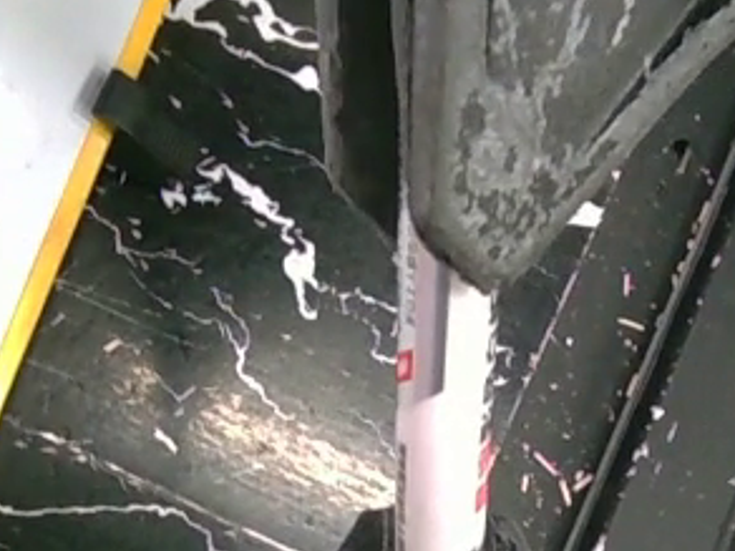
Find the depth of the surface at (665, 187). Give it in cm. Roughly is fine. Leave out the unit. 35
What's the 3D distance the marker located at (436, 426) to the surface at (177, 328)? Give it in cm. Roughly is fine. Leave out the unit. (Use absent if it's out of view.) 19
How far does the camera sit from the surface at (665, 544)? Give it in cm. Roughly is fine. Leave out the unit. 31
